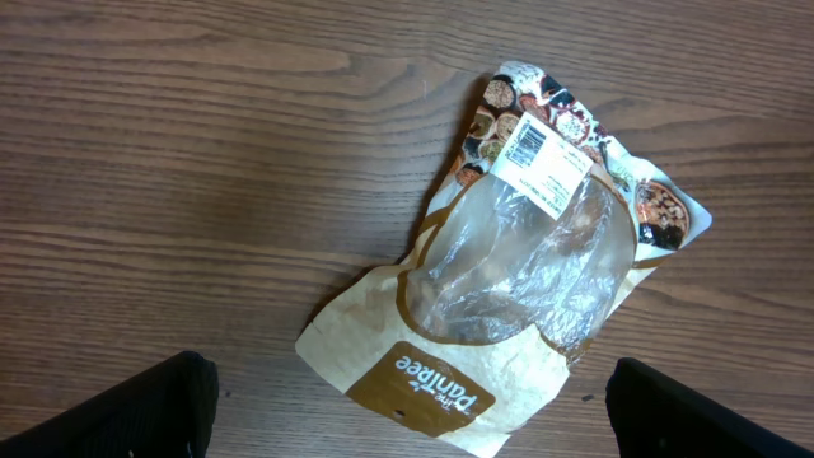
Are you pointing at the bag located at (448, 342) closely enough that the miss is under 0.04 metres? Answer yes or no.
No
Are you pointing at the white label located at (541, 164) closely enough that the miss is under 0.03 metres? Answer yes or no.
No
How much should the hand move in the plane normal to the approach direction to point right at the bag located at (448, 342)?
Right: 0.022 metres / down: 0.079 metres
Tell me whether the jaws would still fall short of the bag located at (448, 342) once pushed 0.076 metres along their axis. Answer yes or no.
Yes
